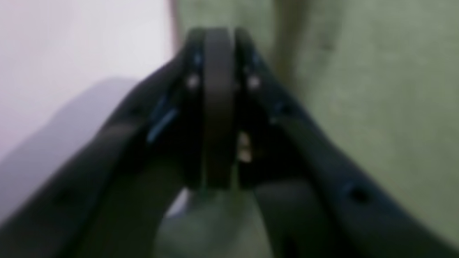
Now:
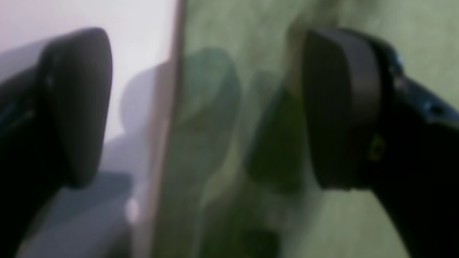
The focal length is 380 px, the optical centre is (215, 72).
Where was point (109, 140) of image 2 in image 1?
hidden
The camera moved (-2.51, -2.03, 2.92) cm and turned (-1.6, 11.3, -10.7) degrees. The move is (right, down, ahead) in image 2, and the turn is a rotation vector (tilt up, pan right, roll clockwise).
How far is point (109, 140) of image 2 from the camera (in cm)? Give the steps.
Match in image 1: hidden, so can't triangulate
Depth ~ 11.6 cm
